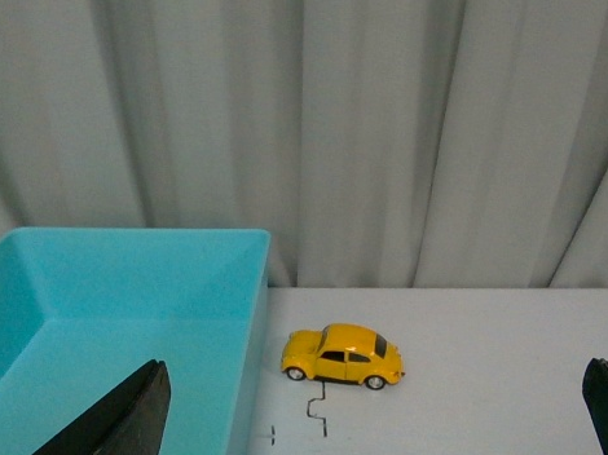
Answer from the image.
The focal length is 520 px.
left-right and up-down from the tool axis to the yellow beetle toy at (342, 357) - right 0.8 centimetres and down 22.1 centimetres
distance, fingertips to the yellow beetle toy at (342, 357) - 33.7 centimetres
